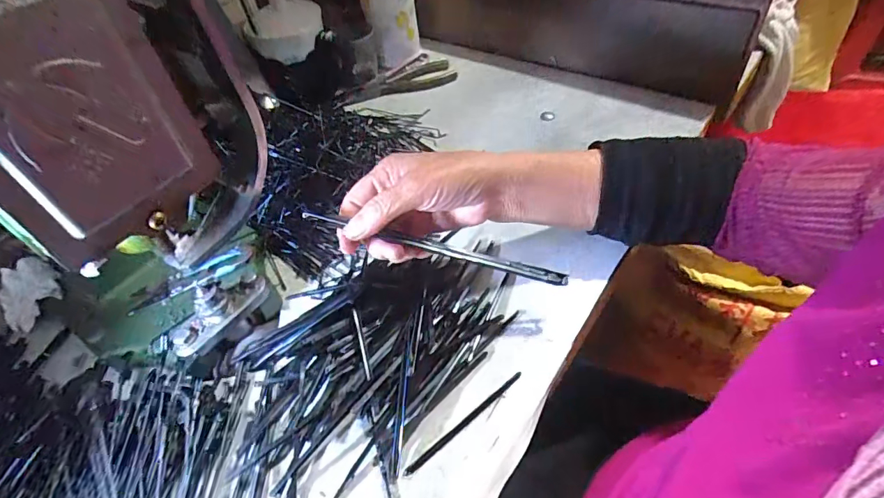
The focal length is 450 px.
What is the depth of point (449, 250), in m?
0.31
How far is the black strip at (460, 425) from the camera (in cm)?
30.0
